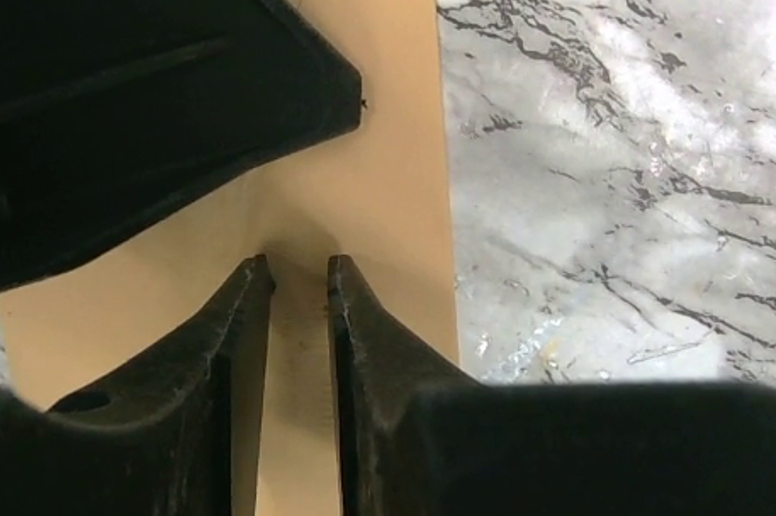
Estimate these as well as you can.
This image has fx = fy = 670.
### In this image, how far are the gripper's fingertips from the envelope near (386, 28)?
Roughly 56 mm.

